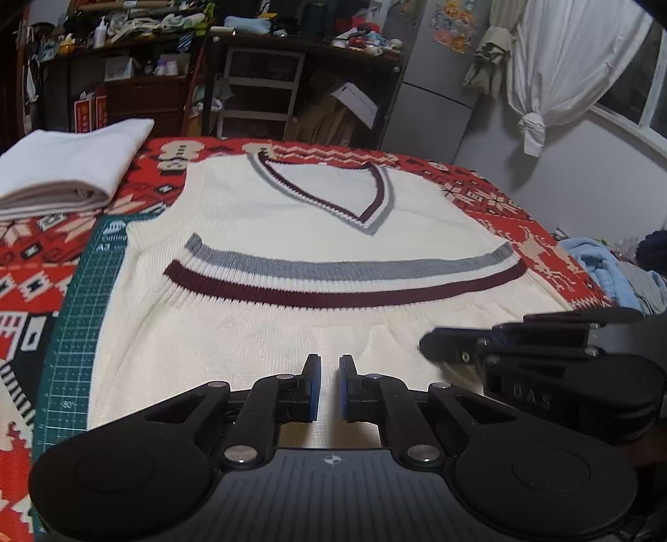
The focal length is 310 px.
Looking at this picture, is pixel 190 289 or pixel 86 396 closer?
pixel 86 396

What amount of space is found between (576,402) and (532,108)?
157.2cm

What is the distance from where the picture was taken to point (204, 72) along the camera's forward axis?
3.898ft

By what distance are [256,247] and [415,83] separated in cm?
158.5

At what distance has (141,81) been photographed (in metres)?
1.10

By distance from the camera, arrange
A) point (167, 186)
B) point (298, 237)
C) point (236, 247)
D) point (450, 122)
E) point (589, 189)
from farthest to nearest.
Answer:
point (450, 122) > point (589, 189) > point (167, 186) > point (298, 237) > point (236, 247)

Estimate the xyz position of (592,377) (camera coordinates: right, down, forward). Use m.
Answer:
(0.097, 0.032, 0.083)

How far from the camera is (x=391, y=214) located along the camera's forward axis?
340 millimetres

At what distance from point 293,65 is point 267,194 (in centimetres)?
166.7

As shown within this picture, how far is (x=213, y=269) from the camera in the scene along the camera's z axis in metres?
0.20

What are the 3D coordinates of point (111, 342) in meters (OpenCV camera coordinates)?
(-0.126, 0.029, 0.141)

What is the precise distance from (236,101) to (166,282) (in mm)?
1799

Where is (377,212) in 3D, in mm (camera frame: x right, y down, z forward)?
(49, -88, 335)

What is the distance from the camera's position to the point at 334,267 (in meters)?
0.24

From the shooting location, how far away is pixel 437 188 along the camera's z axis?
17.67 inches

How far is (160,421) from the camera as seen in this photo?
7.0 cm

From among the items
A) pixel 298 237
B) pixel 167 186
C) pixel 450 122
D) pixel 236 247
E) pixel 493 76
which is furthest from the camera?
pixel 450 122

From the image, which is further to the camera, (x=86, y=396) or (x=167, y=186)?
(x=167, y=186)

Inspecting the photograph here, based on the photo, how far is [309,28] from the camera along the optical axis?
3.593 ft

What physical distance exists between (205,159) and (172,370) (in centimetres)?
29.4

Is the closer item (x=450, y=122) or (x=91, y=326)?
(x=91, y=326)

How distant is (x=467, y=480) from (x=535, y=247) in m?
0.49

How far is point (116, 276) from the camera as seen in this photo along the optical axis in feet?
0.62
